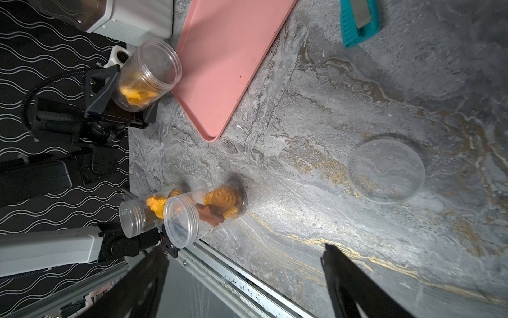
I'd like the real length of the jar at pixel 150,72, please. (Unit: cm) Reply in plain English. 13.4cm.
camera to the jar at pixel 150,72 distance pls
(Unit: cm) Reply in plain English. It's about 25.7cm away.
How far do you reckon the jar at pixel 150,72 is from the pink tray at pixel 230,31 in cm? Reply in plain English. Best guess: 15.2cm.
